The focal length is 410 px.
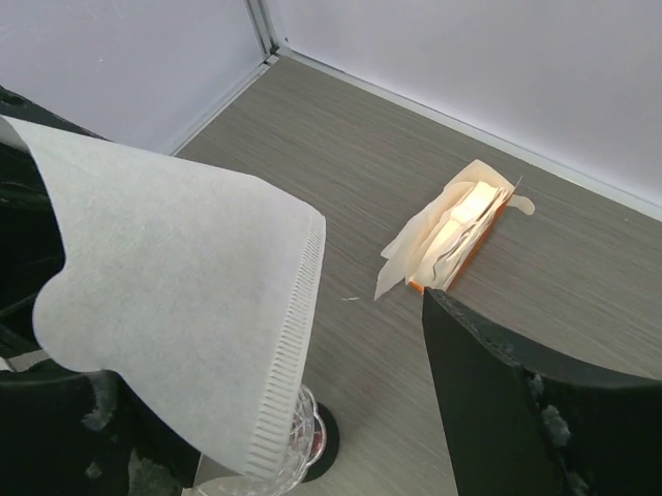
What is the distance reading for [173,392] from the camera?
0.08 meters

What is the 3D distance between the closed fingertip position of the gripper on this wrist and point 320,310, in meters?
0.41

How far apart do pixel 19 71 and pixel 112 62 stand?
129 millimetres

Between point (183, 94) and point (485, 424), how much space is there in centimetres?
81.7

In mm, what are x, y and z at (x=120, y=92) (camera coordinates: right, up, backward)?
(-355, 260, -672)

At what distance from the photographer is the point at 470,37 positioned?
0.55 m

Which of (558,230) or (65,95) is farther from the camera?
(65,95)

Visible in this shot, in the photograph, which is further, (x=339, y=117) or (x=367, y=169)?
(x=339, y=117)

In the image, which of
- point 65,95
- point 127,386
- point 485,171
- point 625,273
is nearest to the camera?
point 127,386

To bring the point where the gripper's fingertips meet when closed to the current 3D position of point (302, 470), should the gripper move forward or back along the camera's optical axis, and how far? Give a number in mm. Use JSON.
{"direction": "forward", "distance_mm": 150}

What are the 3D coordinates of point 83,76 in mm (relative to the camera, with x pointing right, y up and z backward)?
(-383, 262, -615)

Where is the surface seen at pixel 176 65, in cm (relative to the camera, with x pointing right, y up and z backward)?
(-28.1, 32.8, -72.3)

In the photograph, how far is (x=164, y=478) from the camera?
94mm

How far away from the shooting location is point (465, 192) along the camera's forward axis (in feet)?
1.55

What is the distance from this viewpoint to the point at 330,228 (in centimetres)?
60.6

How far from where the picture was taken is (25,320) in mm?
119

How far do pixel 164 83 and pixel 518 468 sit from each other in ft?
2.65

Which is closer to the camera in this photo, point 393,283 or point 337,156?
point 393,283

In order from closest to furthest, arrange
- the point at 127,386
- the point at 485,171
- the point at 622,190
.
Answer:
the point at 127,386 < the point at 485,171 < the point at 622,190

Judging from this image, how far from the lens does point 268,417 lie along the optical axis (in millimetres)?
85

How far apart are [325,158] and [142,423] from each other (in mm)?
615

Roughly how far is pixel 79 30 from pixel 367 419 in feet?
2.19

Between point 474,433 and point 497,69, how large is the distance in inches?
22.88

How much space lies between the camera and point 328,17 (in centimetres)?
69.1

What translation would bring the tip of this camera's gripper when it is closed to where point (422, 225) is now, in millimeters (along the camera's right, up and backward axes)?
(107, 43, -322)

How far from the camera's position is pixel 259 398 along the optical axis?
8.6 centimetres

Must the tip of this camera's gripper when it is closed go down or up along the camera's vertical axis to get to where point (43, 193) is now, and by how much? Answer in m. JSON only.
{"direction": "up", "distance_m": 0.031}
